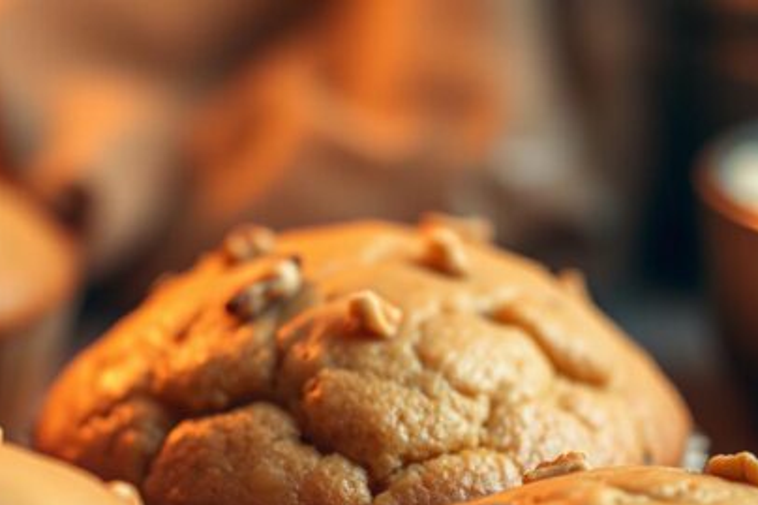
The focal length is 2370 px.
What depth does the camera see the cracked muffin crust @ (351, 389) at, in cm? 27.8
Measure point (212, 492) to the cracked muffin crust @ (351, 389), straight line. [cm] 2.0
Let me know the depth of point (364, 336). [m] 0.282
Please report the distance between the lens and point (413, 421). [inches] 10.9
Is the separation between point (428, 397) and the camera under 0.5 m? yep
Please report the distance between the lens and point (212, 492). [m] 0.280
